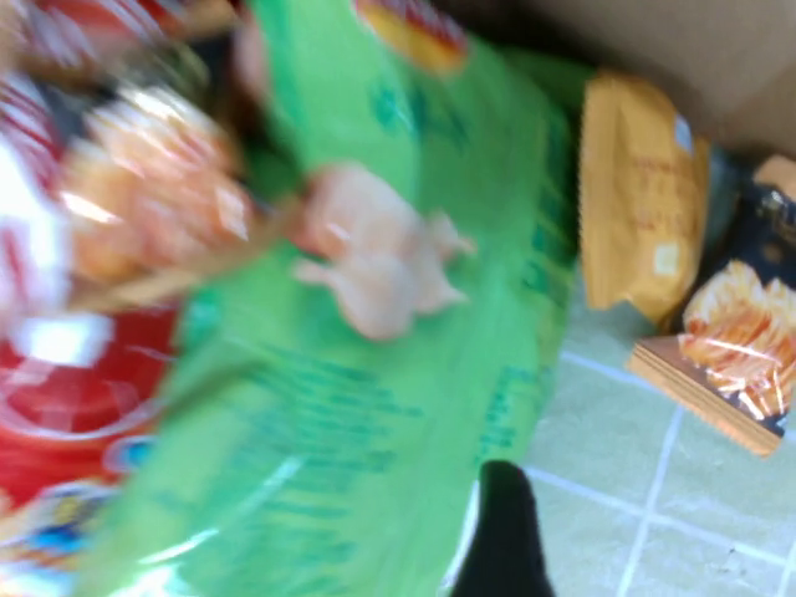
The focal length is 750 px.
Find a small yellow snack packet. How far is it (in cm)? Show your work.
Pixel: (644, 168)
Opposite edges: (639, 309), (648, 83)
Apparent size = √((648 − 639)² + (309 − 83)²) = 226 px
True size ≈ 6.8 cm
Distance from the camera = focal length × true size / apparent size = 750 × 6.8 / 226 = 22.6 cm
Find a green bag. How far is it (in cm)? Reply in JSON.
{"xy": [319, 454], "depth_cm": 17.1}
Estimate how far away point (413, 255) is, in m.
0.177
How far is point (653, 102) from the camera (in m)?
0.225
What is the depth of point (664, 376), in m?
0.259
